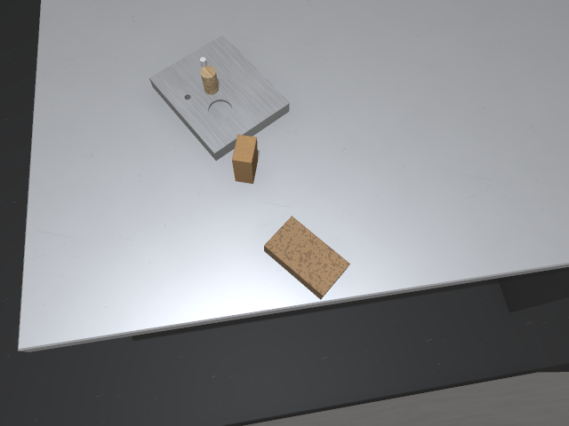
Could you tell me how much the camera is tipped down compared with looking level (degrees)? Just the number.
68
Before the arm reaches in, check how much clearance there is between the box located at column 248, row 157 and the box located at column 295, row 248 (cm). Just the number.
8
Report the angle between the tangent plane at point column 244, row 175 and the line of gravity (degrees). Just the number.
0
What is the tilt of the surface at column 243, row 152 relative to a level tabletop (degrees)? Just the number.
0
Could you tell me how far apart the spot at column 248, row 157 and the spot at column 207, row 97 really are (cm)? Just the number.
14
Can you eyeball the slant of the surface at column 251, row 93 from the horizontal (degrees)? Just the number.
0
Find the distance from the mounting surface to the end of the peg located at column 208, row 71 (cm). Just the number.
4
